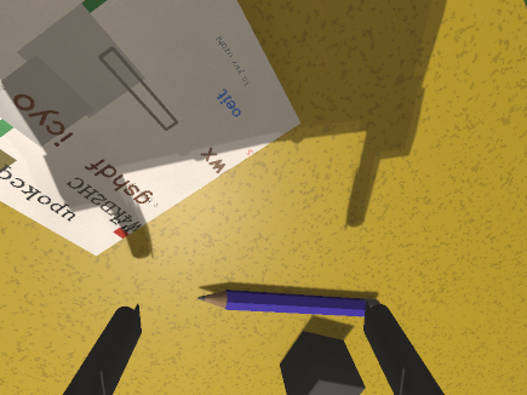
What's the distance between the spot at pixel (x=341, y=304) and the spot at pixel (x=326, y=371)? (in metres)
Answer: roughly 0.033 m
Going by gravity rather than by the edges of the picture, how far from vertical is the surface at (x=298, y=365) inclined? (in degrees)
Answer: roughly 0°
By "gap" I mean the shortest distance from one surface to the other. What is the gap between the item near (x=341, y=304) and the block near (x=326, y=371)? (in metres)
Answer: roughly 0.019 m
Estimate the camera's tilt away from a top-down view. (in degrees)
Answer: roughly 30°
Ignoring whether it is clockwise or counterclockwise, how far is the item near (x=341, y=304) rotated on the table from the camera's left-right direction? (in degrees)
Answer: roughly 14°
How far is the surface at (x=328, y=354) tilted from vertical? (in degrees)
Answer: roughly 0°
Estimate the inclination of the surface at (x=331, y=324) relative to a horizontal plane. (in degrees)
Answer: roughly 0°
